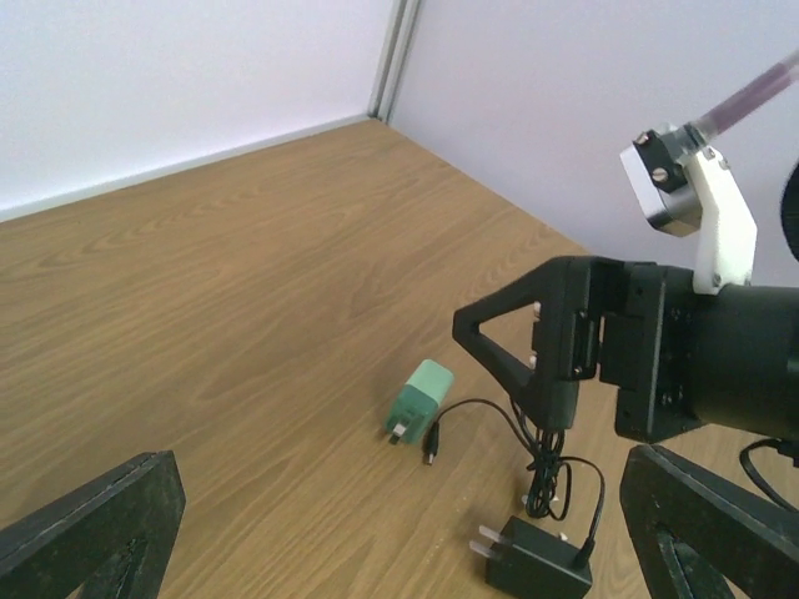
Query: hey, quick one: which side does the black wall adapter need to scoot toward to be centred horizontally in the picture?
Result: left
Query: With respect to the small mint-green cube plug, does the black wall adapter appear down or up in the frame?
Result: down
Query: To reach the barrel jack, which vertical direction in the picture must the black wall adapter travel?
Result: up
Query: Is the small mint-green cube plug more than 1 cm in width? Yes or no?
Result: yes
